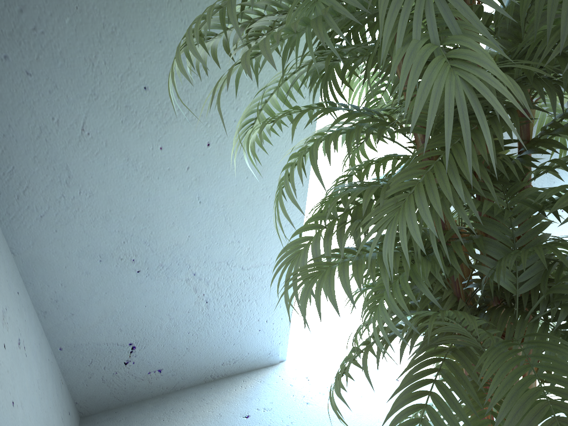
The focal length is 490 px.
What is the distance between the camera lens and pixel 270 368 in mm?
2765

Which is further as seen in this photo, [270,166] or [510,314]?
[270,166]

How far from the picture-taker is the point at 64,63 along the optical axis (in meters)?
1.38

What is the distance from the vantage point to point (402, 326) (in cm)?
104

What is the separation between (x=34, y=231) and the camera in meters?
1.70

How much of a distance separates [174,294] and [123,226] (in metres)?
0.47

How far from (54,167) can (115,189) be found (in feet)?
0.68

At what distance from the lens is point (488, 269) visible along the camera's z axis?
0.83m

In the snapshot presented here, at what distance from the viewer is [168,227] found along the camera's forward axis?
189cm

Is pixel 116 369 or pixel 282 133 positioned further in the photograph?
pixel 116 369

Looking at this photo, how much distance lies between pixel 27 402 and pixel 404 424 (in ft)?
4.27

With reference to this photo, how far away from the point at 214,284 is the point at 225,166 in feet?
2.11

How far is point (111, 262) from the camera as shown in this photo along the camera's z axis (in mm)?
1908

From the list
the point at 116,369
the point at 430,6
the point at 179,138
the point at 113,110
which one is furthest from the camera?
the point at 116,369

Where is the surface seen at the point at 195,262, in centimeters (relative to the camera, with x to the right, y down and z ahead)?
(-37, 21, 207)

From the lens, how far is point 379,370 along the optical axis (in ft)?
8.32

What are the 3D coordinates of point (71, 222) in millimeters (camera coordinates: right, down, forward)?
(-746, 34, 1729)

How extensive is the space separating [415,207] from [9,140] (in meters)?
1.24

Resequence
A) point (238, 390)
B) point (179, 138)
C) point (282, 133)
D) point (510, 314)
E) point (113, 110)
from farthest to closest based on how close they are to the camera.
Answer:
point (238, 390)
point (282, 133)
point (179, 138)
point (113, 110)
point (510, 314)

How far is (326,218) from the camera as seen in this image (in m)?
0.78

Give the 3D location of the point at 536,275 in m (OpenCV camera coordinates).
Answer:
(0.43, 0.11, 0.83)

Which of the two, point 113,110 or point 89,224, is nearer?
point 113,110

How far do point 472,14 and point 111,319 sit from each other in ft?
6.41
